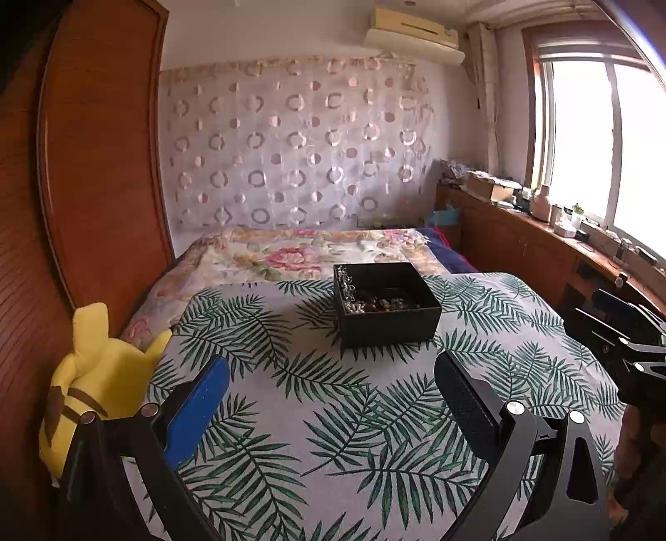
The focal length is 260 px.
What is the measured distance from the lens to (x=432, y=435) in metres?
0.213

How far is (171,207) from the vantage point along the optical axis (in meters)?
1.867

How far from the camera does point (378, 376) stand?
0.931 ft

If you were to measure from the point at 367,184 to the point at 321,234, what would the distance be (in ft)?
2.926

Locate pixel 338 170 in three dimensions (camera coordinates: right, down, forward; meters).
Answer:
(0.045, -0.936, 1.985)

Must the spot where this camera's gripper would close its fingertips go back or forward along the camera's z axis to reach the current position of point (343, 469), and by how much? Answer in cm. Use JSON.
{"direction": "forward", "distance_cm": 5.6}

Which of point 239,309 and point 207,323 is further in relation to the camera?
point 239,309

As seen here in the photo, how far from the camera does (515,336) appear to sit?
326mm

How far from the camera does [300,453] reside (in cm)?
20.1

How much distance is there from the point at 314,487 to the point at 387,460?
0.234ft

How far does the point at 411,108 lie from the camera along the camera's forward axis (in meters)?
1.752

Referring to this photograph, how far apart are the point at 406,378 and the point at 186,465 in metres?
0.262

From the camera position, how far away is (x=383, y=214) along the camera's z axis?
7.258 ft

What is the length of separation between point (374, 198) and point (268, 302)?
1944mm

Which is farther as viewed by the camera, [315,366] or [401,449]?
[315,366]

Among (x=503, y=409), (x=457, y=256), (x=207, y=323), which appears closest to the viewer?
(x=503, y=409)

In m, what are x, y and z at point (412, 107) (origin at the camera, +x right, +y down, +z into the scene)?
(0.687, -1.509, 1.748)

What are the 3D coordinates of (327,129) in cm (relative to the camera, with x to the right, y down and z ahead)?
(-4.3, -123.6, 179.5)

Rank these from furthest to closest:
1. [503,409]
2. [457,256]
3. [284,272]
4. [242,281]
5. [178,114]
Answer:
[178,114] > [457,256] > [284,272] > [242,281] > [503,409]

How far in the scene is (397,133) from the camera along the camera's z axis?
1.854m

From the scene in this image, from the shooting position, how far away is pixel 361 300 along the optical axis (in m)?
0.402

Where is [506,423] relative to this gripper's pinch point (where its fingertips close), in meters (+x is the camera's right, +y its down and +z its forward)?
(0.055, 0.010, -0.073)

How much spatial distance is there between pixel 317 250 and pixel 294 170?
100.3cm

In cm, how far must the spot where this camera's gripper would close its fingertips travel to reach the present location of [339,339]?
21.2

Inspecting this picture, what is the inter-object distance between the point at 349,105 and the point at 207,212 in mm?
1492

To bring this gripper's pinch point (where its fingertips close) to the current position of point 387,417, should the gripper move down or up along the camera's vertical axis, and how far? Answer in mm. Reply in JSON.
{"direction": "down", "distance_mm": 104}

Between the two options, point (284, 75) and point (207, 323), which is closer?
point (207, 323)
